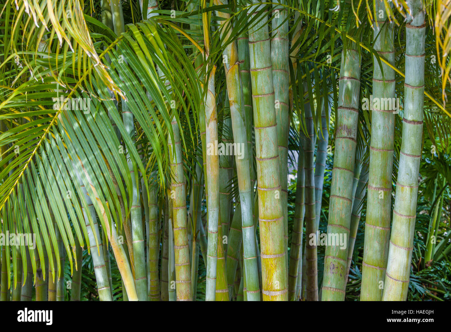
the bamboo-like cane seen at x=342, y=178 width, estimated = 0.06 m.
